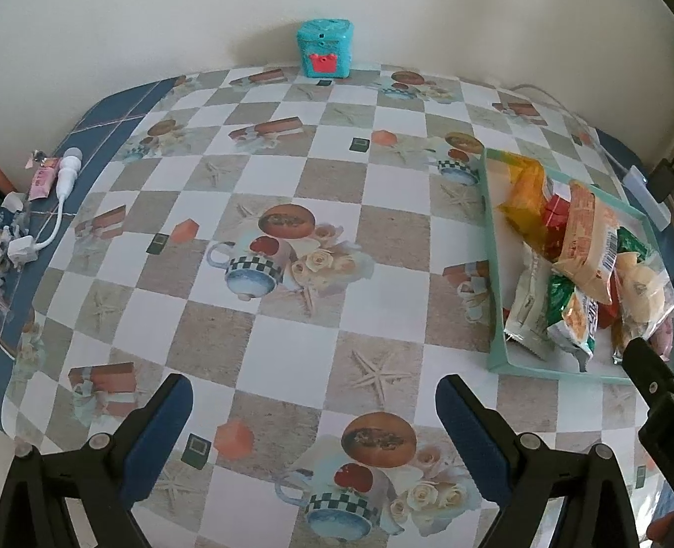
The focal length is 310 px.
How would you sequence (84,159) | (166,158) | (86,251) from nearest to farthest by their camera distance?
(86,251) → (166,158) → (84,159)

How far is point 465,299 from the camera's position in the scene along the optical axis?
0.784 ft

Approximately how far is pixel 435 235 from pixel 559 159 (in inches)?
10.88

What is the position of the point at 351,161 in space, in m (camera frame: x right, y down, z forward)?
(0.017, -0.121, 0.315)

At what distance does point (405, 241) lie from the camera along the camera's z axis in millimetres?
266

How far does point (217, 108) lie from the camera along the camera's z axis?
38.8 centimetres

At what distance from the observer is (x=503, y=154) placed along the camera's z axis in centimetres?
28.2

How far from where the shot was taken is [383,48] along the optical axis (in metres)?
0.41

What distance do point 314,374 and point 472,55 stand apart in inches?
21.32

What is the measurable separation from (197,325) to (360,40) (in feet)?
1.63

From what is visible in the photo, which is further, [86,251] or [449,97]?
[449,97]

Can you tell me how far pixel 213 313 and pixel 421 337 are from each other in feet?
0.55

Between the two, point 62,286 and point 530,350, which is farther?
point 62,286

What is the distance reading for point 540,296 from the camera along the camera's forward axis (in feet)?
0.67

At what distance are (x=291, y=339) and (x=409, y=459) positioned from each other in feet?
0.41

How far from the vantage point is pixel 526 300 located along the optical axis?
0.665 feet

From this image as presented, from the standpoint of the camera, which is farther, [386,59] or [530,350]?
[386,59]

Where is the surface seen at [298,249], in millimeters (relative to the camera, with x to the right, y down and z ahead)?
(-33, -21, 263)

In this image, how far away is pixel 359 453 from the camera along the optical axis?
0.18m

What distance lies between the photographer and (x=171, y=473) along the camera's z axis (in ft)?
0.56

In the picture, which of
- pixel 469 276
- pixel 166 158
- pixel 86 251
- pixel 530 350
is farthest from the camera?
pixel 166 158

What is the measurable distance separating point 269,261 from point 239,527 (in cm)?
21.8

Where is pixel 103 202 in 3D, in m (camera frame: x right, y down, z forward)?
(-0.306, -0.101, 0.309)
